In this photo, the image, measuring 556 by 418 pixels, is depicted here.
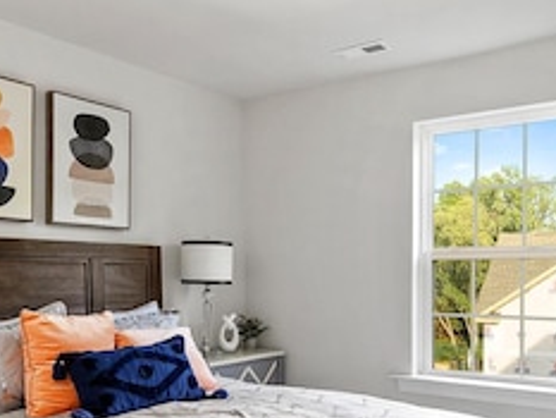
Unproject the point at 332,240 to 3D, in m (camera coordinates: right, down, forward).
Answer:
(0.35, 0.22, 4.41)

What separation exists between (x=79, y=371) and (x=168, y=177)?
6.18ft

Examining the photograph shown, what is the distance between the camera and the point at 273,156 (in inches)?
186

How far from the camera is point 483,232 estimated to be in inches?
156

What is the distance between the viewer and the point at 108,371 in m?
2.64

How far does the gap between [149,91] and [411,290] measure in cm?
197

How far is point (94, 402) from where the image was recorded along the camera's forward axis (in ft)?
8.39

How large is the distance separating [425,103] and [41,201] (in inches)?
87.6

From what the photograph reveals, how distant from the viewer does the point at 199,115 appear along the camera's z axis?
15.0 feet

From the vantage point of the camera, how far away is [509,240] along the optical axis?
12.6ft

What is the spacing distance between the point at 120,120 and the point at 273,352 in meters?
1.73

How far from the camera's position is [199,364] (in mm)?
3118

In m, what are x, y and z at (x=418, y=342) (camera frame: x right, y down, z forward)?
(0.83, 0.81, 4.04)

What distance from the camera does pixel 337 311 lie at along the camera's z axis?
433 centimetres

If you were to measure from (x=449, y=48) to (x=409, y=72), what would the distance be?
0.39 meters

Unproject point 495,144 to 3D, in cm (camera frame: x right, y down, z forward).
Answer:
(122, -34, 396)

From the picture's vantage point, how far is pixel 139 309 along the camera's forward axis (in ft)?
12.1

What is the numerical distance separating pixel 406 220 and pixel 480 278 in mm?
544
